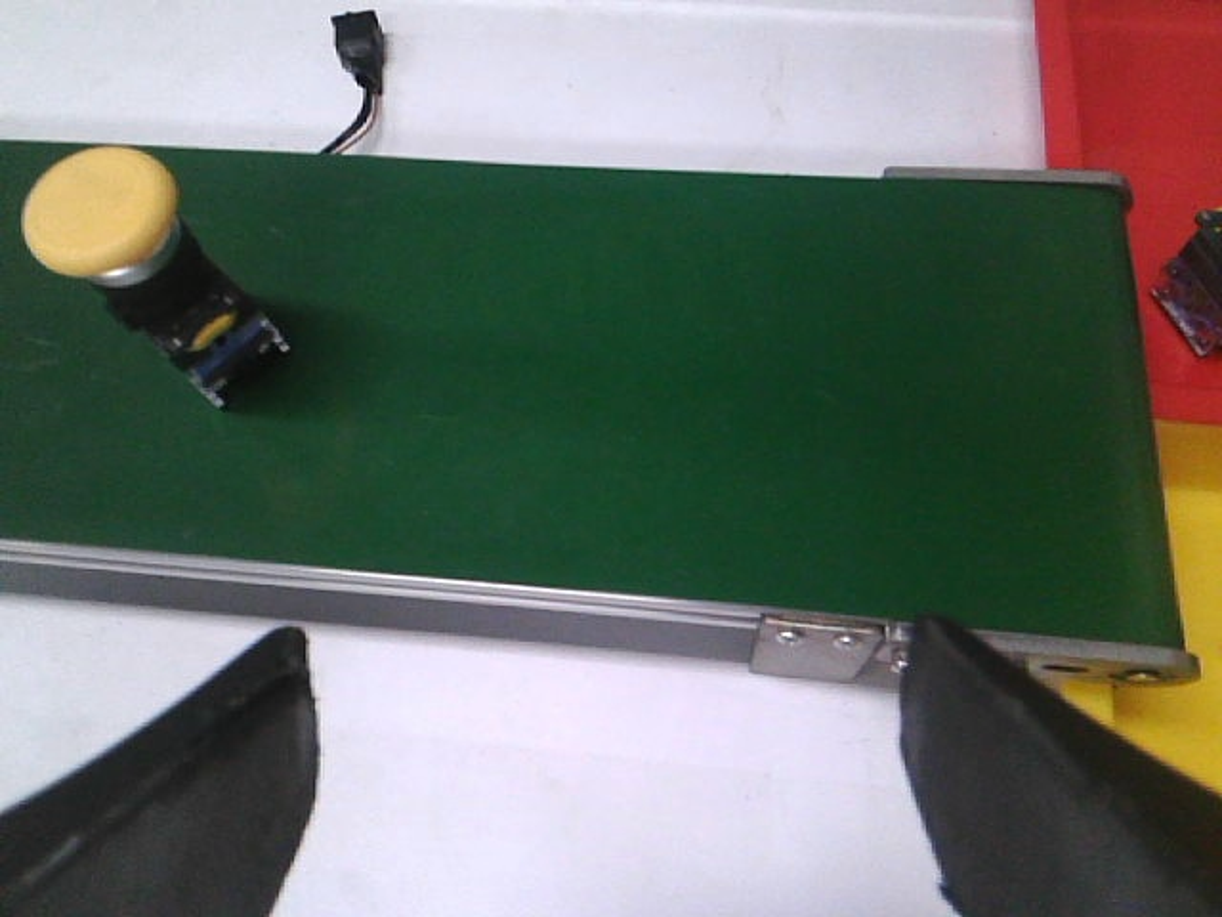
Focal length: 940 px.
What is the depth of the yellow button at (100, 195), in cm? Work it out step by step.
True size: about 3.2 cm
Endpoints: (100, 148), (100, 274)
Apparent size = 274 - 148 = 126 px
Distance from the camera = focal length * true size / apparent size = 940 * 3.2 / 126 = 23.9 cm
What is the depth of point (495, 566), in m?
0.27
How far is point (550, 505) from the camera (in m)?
0.28
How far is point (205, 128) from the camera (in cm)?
43.6
